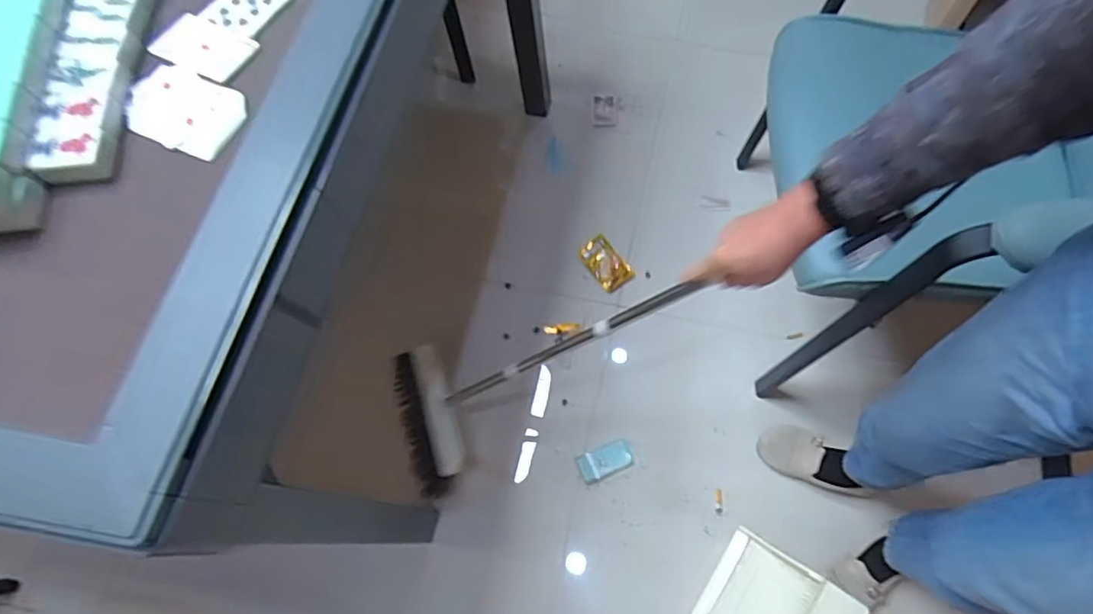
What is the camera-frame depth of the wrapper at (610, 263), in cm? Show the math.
Edges: (586, 242), (623, 285)
Physical size across the view ≈ 13.7 cm
Apparent size = √((623 - 586)² + (285 - 242)²) = 57 px
Focal length ≈ 590 px
Depth = focal length × physical size / apparent size = 590 × 13.7 / 57 = 141.8 cm
